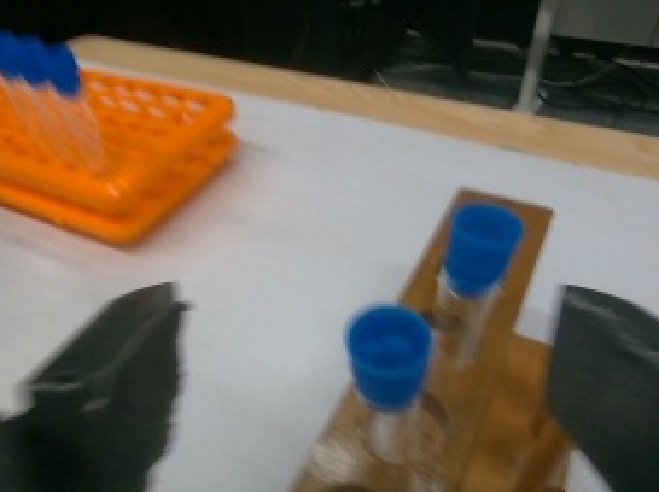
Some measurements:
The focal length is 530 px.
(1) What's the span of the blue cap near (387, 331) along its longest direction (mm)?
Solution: 21 mm
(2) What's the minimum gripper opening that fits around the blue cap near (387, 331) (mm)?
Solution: 14 mm
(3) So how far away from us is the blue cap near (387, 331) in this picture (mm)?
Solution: 102 mm
